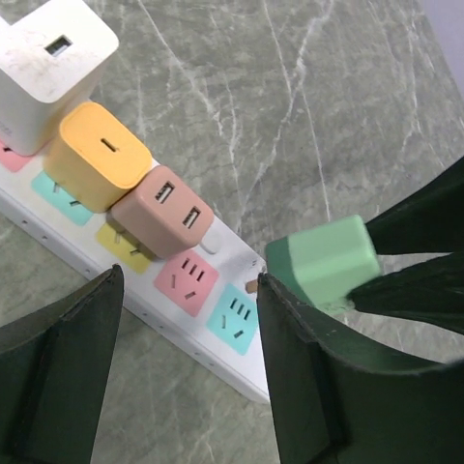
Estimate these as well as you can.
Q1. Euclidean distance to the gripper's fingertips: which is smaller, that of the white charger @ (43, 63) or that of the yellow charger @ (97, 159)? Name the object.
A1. The yellow charger.

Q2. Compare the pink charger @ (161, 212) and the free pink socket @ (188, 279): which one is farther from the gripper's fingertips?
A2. The free pink socket.

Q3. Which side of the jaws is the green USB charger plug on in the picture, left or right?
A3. Right.

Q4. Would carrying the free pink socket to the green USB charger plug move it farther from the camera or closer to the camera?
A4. Closer.

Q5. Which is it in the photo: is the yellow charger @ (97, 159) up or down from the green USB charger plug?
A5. Up.

